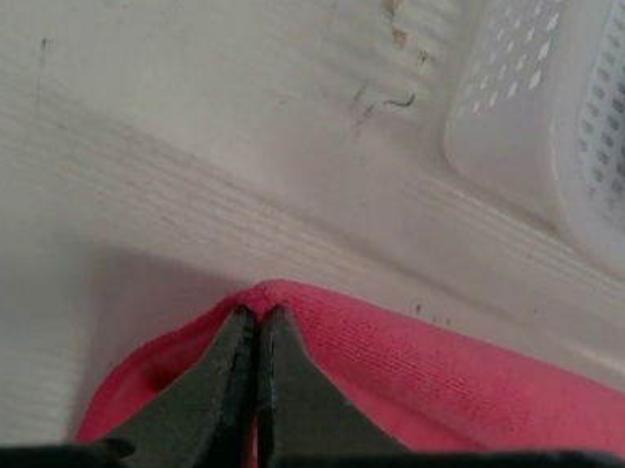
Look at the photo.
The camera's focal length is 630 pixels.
Q1. does pixel column 352, row 227 sit closer to the lens than pixel column 63, row 391 does
Options: No | Yes
A1. No

Q2. From the camera, how far is pixel column 607, row 42?
Options: 31.7 centimeters | 15.6 centimeters
A2. 31.7 centimeters

Q3. please estimate depth for pixel column 324, row 63
Options: 6.0 centimeters | 25.3 centimeters | 2.9 centimeters | 12.3 centimeters
A3. 25.3 centimeters

Q4. How far does the camera sit from pixel column 85, row 67?
Options: 21.3 centimeters | 12.1 centimeters
A4. 21.3 centimeters

